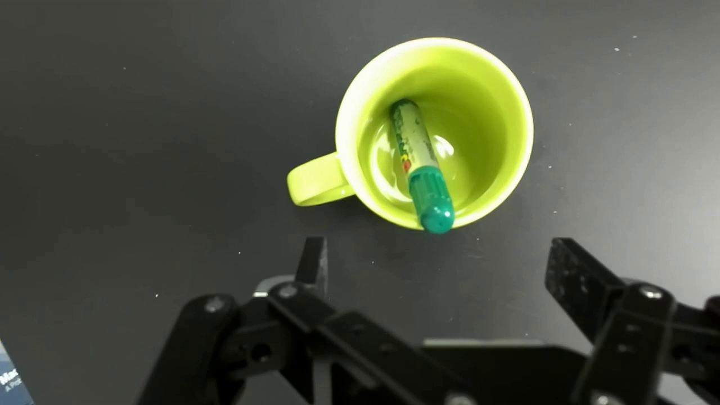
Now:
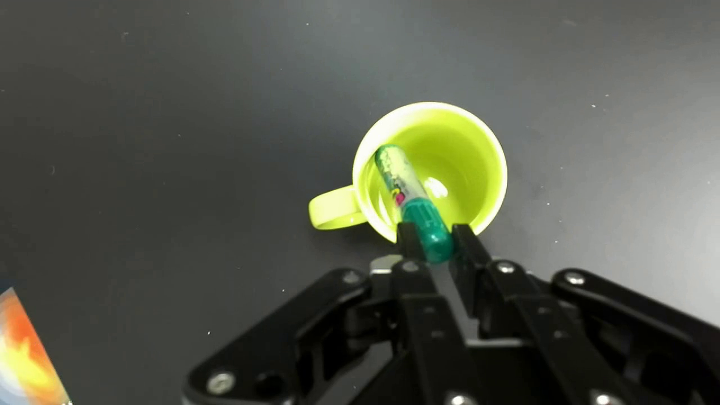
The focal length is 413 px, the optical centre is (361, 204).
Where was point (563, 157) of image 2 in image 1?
[573, 112]
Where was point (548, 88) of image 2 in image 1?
[563, 25]
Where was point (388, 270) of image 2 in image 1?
on the gripper
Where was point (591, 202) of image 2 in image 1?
[601, 166]
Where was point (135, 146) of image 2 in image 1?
[74, 81]
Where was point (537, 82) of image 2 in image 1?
[550, 17]
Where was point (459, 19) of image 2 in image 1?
out of view
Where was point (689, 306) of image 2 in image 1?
[703, 292]
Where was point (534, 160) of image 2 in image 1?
[537, 113]
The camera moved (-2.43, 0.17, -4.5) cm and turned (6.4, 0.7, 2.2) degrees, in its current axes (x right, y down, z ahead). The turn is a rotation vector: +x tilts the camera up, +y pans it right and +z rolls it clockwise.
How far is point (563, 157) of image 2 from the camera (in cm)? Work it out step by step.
Match in image 1: (573, 112)
Lens distortion: small
Without the rotation = (573, 112) rotated by (-6.4, -0.7, -2.2) degrees = (560, 152)
Disparity in y = 152 - 157 = -5 px, too small to triangulate
Depth by eye ≈ 31.9 cm
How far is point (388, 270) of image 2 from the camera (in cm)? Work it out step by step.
Match in image 1: it moves with the camera, so can't triangulate
Depth by eye ≈ 13.5 cm
